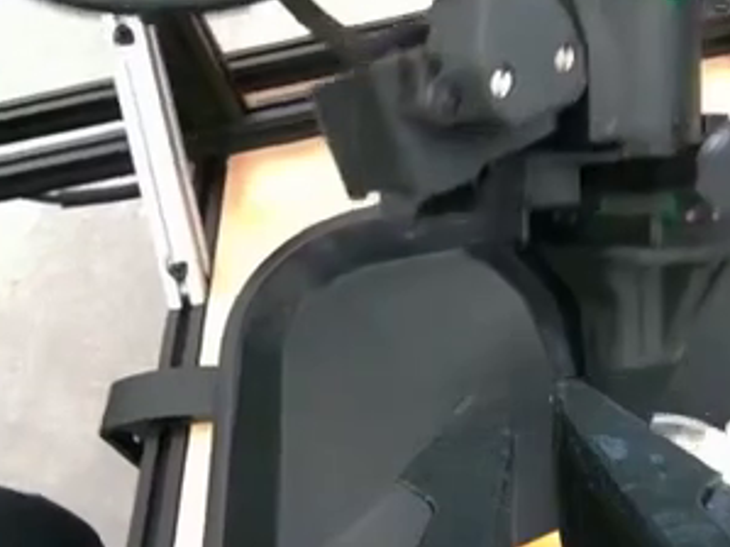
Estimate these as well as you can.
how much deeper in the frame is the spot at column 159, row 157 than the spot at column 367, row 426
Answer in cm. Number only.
6.3

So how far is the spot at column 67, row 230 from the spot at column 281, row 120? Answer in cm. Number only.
150.7

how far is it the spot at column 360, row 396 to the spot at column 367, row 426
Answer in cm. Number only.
1.5

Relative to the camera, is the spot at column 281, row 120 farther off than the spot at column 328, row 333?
yes

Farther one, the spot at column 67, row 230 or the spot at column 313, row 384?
spot at column 67, row 230

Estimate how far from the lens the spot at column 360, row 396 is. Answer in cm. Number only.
34.8

